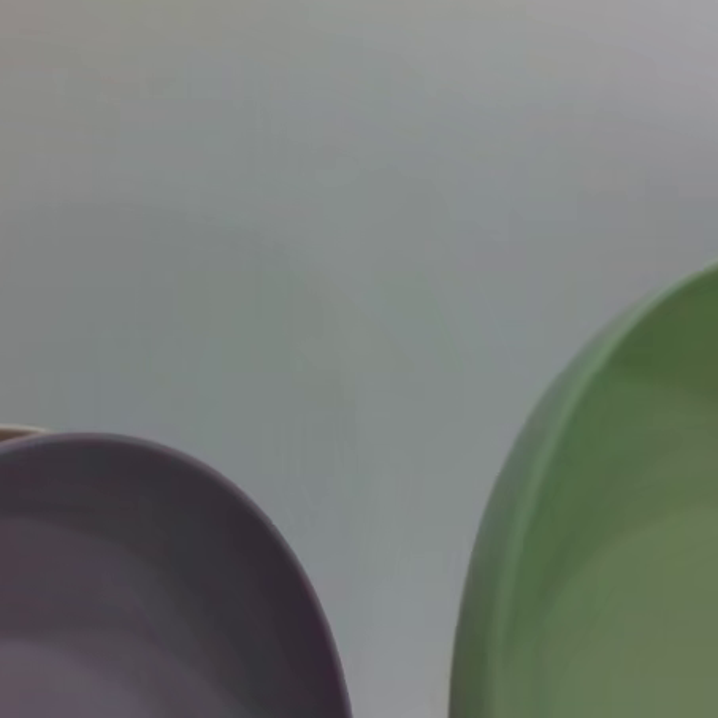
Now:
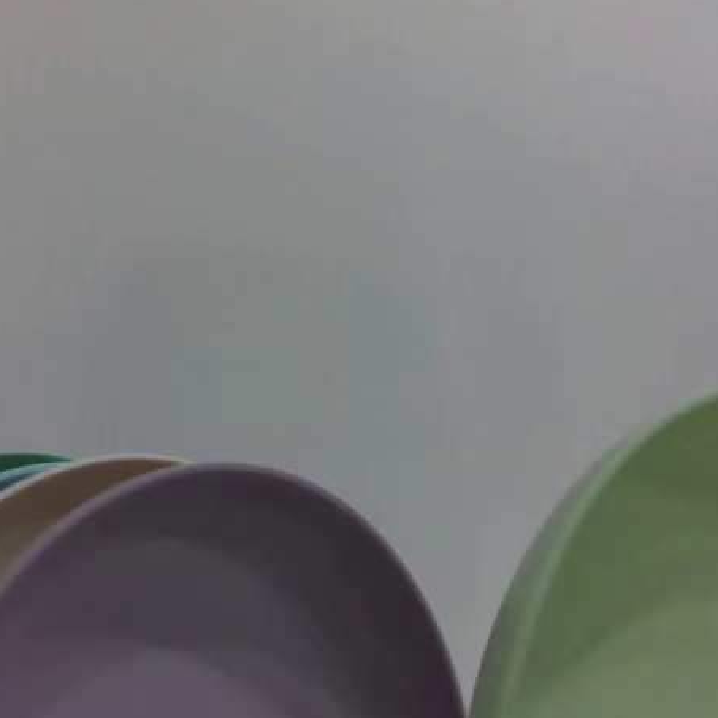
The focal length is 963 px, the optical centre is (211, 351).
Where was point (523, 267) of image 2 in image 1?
[417, 225]
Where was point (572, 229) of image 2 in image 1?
[466, 186]
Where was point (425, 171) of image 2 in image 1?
[318, 125]
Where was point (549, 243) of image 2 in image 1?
[443, 201]
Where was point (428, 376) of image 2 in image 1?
[322, 338]
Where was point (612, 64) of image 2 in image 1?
[507, 17]
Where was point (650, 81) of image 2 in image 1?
[544, 36]
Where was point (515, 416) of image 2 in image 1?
[409, 378]
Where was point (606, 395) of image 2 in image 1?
[498, 356]
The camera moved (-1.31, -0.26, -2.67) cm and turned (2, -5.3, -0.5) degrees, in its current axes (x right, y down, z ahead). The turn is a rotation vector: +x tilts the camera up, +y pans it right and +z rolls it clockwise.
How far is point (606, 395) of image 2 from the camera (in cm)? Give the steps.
Match in image 1: (498, 356)
Lens distortion: small
With the camera's turn undone = (498, 356) rotated by (-2, 5.3, 0.5) degrees = (598, 393)
Disparity in x = 598 - 606 = -8 px, too small to triangulate
Estimated depth: about 56.4 cm
